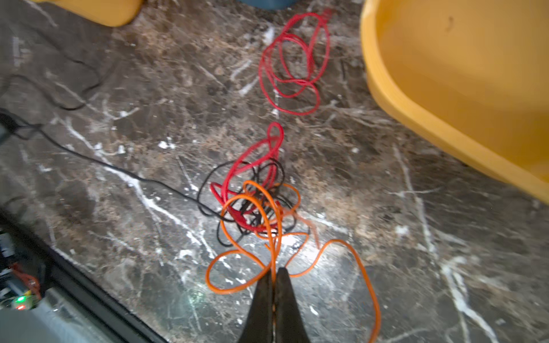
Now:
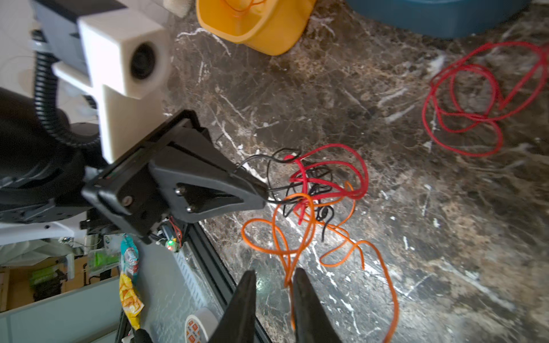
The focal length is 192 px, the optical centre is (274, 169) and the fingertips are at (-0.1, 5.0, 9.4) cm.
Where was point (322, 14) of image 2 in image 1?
out of view
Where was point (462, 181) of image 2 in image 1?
[303, 139]
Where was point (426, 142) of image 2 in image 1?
[273, 109]
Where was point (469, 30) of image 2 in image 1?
[285, 3]
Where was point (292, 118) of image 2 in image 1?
[152, 101]
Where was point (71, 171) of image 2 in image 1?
out of view
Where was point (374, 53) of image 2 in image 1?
[218, 25]
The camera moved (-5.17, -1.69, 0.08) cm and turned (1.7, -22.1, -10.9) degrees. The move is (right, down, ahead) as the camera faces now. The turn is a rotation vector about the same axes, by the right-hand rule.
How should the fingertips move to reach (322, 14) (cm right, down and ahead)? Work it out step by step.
In image 1: out of view, so can't triangulate
Depth: about 21.3 cm
Right of the camera: about 5.3 cm
Down from the camera: about -16.2 cm
From the fingertips = (right, down, depth) - fingertips = (5.3, -16.2, 21.3) - (-0.1, 5.0, 9.4) = (5.4, -21.2, 11.9) cm
Is that point where the fingertips would close? no
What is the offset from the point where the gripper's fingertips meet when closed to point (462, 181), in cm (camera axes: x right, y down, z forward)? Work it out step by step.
In image 1: (303, 139)
Lens distortion: small
With the camera's turn undone = (303, 139) rotated by (-1.7, 22.1, 10.9) degrees = (393, 155)
Parallax in x = 393 - 462 = -69 px
Pixels from centre = 393 - 274 = 119 px
Depth = (focal length * move right - pixels from centre * move ahead) / parallax = (192 * (-5.17) - 119 * 0.08) / (-69) = (-992.64 - 9.52) / (-69) = -1002.16 / (-69) = 14.5 cm
Right of the camera = (x - centre x) * depth / focal length = (462 - 274) * 14.5 / 192 = 14.2 cm
Down from the camera = (y - centre y) * depth / focal length = (181 - 169) * 14.5 / 192 = 0.9 cm
From the fingertips = (right, down, depth) - fingertips = (14.2, 0.9, 14.5) - (-0.1, 5.0, 9.4) = (14.3, -4.1, 5.1) cm
Is that point where the fingertips would close? no
